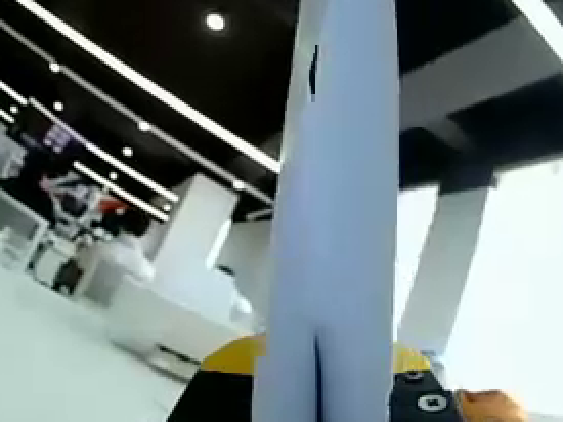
Which one is more distant from the lens: the spot at (504,189) or the spot at (5,44)? Answer: the spot at (5,44)
How far apart are the spot at (406,181) and the spot at (504,189) in real space, point to point? Answer: about 3.9 feet
Figure out whether the spot at (492,392) or the spot at (406,181) is nearer the camera. Answer: the spot at (492,392)
